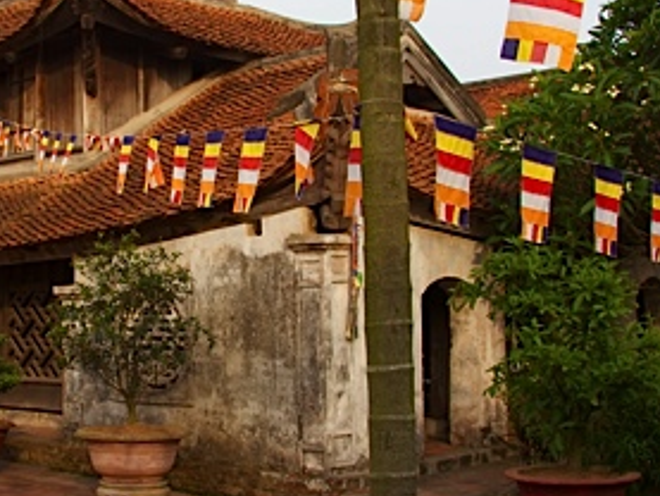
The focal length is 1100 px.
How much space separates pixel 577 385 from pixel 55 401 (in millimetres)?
7097

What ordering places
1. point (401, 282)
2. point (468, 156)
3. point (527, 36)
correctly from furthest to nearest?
point (468, 156), point (527, 36), point (401, 282)

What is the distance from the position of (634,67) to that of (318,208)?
3199 millimetres

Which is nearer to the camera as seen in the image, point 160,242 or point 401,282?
point 401,282

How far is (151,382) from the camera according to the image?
11.2m

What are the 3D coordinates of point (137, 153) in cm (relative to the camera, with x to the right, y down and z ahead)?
(-228, -111, 1285)

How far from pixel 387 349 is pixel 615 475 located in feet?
17.4

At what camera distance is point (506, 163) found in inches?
445

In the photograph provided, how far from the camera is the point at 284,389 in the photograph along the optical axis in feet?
33.5

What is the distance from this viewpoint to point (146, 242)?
37.8 feet

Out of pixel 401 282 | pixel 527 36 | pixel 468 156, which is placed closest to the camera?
pixel 401 282

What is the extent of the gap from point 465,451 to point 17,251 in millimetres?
5516

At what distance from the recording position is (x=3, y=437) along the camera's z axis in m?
11.9

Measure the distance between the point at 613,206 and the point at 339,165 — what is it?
2.48 m

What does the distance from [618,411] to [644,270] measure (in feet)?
20.2

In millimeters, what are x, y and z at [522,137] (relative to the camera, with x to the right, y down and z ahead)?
(1901, -1107, 11246)

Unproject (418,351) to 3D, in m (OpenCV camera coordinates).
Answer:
(0.88, 1.05, 11.42)

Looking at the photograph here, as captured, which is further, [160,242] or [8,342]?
[8,342]

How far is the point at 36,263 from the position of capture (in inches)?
532

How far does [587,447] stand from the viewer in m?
8.35

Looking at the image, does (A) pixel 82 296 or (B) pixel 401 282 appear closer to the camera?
(B) pixel 401 282

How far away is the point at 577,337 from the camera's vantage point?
8.93m

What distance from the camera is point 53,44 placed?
14.2 m
